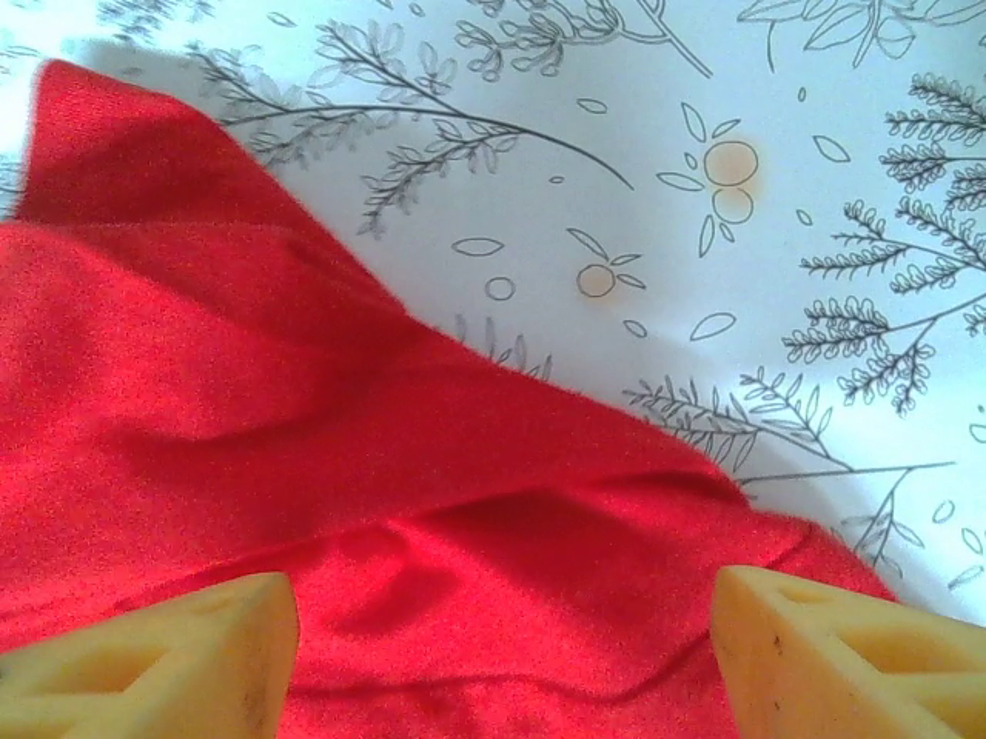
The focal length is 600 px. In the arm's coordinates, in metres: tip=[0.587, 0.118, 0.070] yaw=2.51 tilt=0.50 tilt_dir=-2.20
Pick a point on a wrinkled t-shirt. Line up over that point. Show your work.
Wrinkled t-shirt: pixel (385, 508)
Going straight down, the gripper lands at: (503, 555)
Error right in the image ≈ -0.023 m
Error up in the image ≈ 0.011 m
Image right, in the arm's axes = (cos(yaw), sin(yaw)) = (cos(2.51), sin(2.51)) = (-0.807, 0.590)
Image up, in the arm's axes = (-sin(yaw), cos(yaw)) = (-0.590, -0.807)
Move = error right · image right + error up · image up = -0.023 · (-0.807, 0.590) + 0.011 · (-0.590, -0.807) = (0.012, -0.022) m
Goal = tip + move = (0.587, 0.118) + (0.012, -0.022) = (0.599, 0.096) m
Distance to move = √(0.012² + (-0.022)²) = 0.025 m
Lined up before the move (within 0.02 m)? 0.025 ≥ 0.02, so no
